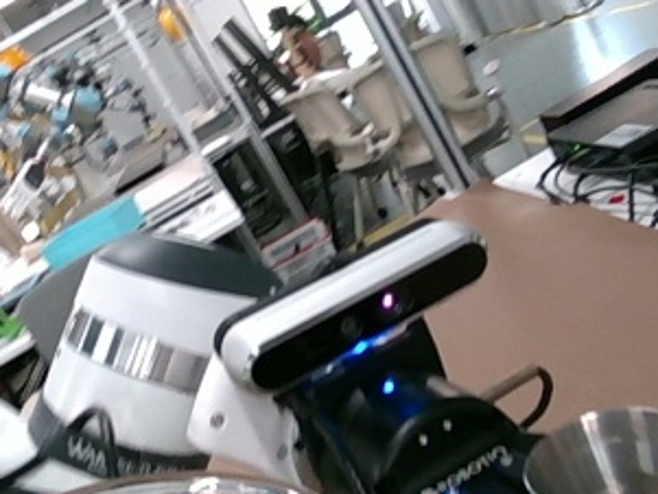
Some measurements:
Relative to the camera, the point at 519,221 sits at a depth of 1204 mm.
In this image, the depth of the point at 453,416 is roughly 328 mm.
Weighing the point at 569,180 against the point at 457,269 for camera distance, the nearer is the point at 457,269.
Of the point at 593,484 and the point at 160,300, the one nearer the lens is the point at 593,484.
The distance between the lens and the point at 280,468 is 338 mm.
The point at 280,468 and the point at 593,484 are 127 mm apart.
